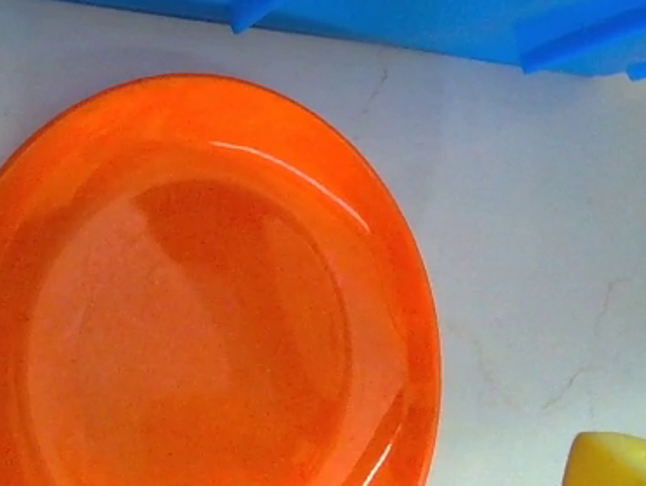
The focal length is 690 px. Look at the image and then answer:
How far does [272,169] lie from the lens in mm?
202

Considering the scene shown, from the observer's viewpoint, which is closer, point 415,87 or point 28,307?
point 28,307

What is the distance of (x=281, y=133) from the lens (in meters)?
0.199

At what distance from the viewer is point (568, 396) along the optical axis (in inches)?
11.87

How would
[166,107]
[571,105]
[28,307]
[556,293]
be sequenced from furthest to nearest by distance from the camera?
[571,105]
[556,293]
[166,107]
[28,307]

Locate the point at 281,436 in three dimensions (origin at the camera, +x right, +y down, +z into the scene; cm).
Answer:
(-1.2, 5.4, 19.5)

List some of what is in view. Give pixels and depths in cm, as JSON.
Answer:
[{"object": "plate", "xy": [185, 356], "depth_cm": 18.0}]

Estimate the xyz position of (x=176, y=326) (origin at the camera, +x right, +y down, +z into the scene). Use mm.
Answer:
(-39, 22, 179)

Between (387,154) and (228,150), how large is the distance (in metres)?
0.077

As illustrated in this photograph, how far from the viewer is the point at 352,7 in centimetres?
20.7

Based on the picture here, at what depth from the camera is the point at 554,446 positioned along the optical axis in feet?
0.950

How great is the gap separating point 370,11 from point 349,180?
5.3cm

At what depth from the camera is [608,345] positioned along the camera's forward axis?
12.94 inches

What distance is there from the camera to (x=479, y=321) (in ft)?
0.886

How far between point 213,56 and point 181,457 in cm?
11.6

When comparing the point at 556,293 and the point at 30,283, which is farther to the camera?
the point at 556,293

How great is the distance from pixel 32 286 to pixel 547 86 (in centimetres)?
26.1

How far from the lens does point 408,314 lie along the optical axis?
225mm
